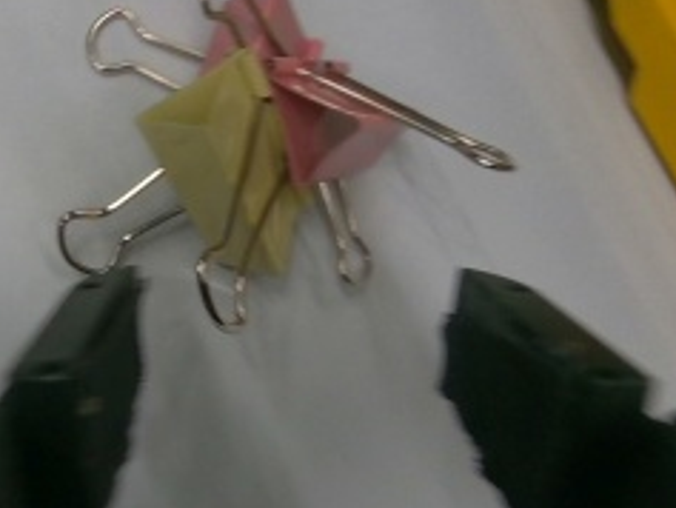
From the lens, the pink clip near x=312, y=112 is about 135 millimeters away.
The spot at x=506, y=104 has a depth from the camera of 199 millimeters.
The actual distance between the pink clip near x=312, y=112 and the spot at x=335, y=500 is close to 91 millimeters.
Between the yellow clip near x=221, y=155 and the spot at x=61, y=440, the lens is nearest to the spot at x=61, y=440.
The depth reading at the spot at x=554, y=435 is 74 millimeters.
